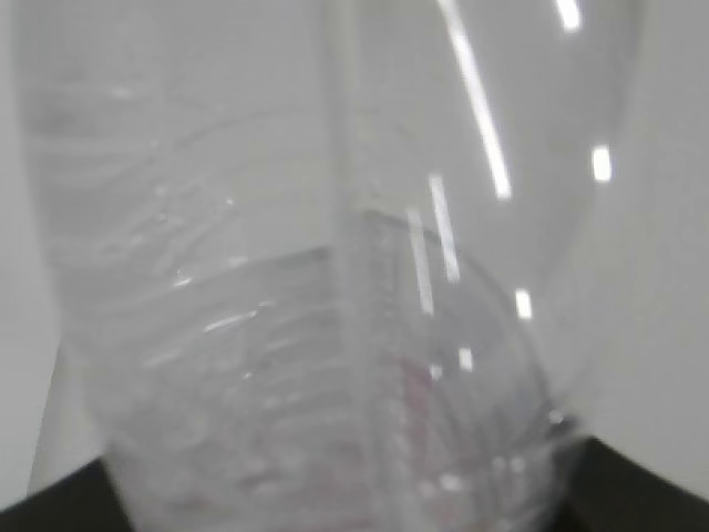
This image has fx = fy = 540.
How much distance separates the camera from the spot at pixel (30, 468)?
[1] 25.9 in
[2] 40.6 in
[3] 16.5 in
[3]
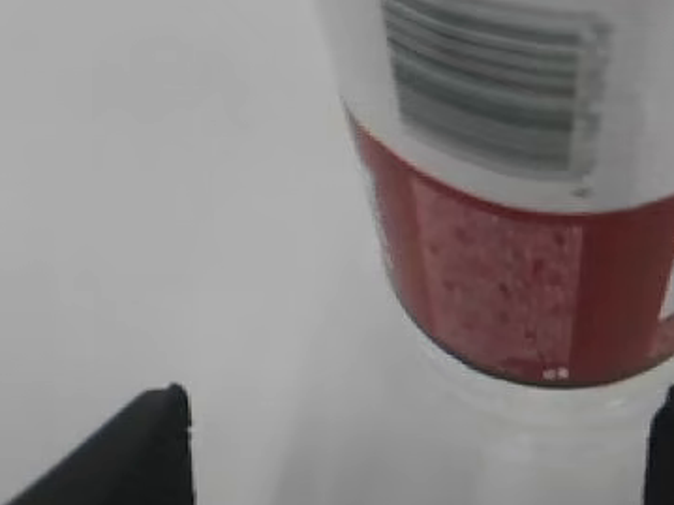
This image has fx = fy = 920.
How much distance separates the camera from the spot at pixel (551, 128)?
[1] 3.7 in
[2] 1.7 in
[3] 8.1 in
[1]
